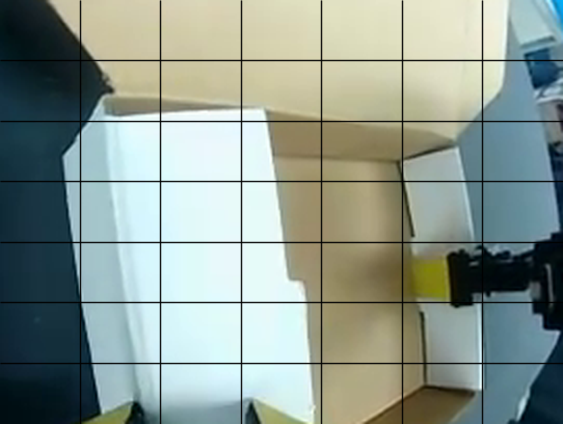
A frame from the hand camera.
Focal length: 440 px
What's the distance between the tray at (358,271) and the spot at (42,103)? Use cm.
around 16.3 cm
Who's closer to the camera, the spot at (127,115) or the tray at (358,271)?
the spot at (127,115)
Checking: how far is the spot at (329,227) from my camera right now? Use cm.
around 20.8 cm
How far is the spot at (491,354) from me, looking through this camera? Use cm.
around 33.6 cm
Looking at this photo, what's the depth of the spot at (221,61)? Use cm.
around 12.5 cm
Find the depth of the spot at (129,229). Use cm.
around 10.1 cm
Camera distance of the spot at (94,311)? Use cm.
around 11.8 cm
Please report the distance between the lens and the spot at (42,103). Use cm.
around 12.7 cm
